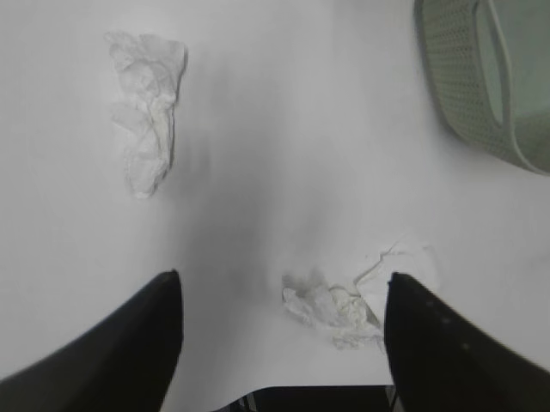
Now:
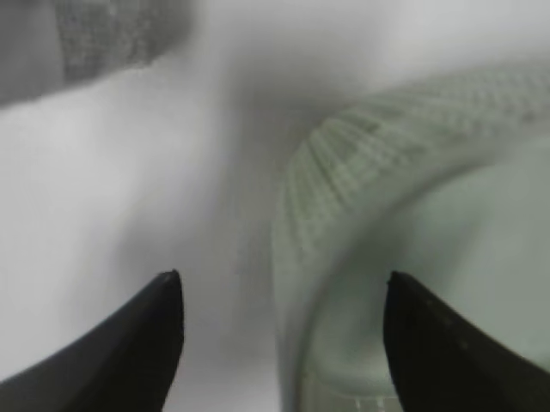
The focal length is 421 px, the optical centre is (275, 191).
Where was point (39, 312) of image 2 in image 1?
[290, 105]
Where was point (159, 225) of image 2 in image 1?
[345, 41]
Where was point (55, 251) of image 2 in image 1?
[296, 65]
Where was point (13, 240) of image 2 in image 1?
[276, 62]
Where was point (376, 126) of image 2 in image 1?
out of view
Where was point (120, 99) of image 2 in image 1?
out of view
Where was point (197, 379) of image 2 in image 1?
[373, 140]
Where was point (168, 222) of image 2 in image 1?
[349, 38]
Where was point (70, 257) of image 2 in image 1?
[303, 68]
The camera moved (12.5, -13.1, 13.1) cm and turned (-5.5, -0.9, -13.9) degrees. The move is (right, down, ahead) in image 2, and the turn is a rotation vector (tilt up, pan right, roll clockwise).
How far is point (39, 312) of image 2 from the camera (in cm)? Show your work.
Same point in image 1: (290, 105)
Lens distortion: small
Without the rotation = (290, 105) rotated by (5.5, 0.9, 13.9) degrees = (323, 69)
Parallax in x = 323 - 39 = 284 px
Pixels from centre = 323 - 275 = 48 px
Depth = (focal length · move right - pixels from centre · move ahead) / parallax = (421 · 12.5 - 48 · 13.1) / 284 = (5262.5 - 628.8) / 284 = 4633.7 / 284 = 16.3 cm
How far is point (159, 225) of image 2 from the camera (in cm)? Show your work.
Same point in image 1: (345, 41)
Lens distortion: small
Without the rotation = (345, 41) rotated by (5.5, 0.9, 13.9) degrees = (395, 17)
Parallax in x = 395 - 159 = 236 px
Pixels from centre = 395 - 275 = 120 px
Depth = (focal length · move right - pixels from centre · move ahead) / parallax = (421 · 12.5 - 120 · 13.1) / 236 = (5262.5 - 1572) / 236 = 3690.5 / 236 = 15.6 cm
